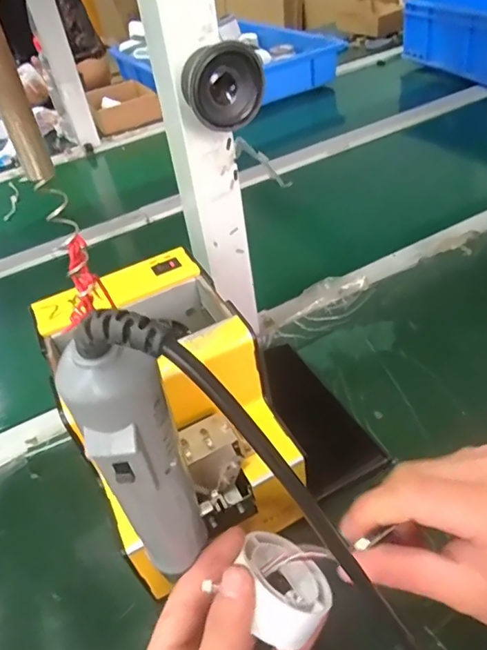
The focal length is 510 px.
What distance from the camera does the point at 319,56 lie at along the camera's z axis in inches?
41.77

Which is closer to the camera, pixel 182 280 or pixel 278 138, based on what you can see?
pixel 182 280

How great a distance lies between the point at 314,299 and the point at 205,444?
27.2 cm

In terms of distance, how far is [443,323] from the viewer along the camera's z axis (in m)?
0.50

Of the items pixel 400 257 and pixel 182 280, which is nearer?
pixel 182 280

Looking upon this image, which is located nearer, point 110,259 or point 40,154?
point 40,154

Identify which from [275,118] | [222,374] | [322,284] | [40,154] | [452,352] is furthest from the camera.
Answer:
[275,118]

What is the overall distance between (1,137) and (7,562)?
3.310 feet

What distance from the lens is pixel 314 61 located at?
106.5 centimetres

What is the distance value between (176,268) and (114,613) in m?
0.24

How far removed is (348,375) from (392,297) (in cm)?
11.9

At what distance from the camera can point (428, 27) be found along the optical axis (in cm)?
107.2

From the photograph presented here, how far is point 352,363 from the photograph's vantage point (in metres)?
0.48

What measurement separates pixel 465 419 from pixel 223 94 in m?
0.31

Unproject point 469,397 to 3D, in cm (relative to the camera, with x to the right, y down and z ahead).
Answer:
(19.4, 6.2, 43.5)

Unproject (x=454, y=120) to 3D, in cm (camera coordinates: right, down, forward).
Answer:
(43.8, -42.4, 105.1)

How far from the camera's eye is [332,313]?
53.1 centimetres

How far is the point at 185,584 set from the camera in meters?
0.26

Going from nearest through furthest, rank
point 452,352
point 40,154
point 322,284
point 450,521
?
point 40,154 < point 450,521 < point 452,352 < point 322,284

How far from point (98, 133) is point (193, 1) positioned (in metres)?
0.77

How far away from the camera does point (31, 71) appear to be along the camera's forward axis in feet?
4.06

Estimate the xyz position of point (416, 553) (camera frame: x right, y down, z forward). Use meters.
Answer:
(0.082, 0.109, 0.241)

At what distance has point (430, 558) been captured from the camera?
0.24m
